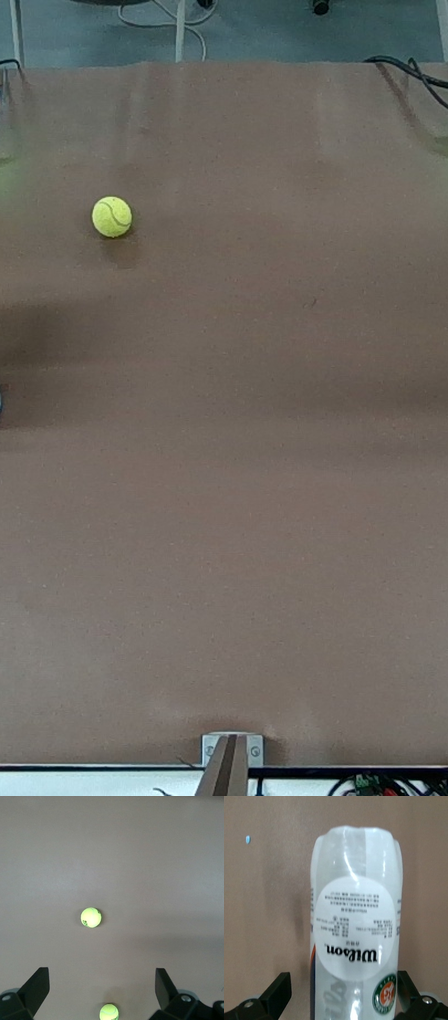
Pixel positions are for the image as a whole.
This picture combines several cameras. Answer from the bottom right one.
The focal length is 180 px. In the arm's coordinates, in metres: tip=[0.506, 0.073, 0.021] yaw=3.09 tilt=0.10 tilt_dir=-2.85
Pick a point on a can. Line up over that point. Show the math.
Can: at (355, 936)
Going straight down, the gripper lands at: (344, 974)
Gap right in the picture ≈ 0.006 m
Gap up in the picture ≈ 0.045 m
Picture right, in the arm's axes = (cos(yaw), sin(yaw)) = (cos(3.09), sin(3.09)) = (-0.999, 0.052)
Picture up, in the arm's axes = (-sin(yaw), cos(yaw)) = (-0.052, -0.999)
Move = gap right × picture right + gap up × picture up = 0.006 × (-0.999, 0.052) + 0.045 × (-0.052, -0.999) = (-0.008, -0.045) m
Goal = tip + move = (0.506, 0.073) + (-0.008, -0.045) = (0.498, 0.028) m
Distance to move = √((-0.008)² + (-0.045)²) = 0.046 m
Lined up before the move (within 0.02 m)? 0.046 ≥ 0.02, so no
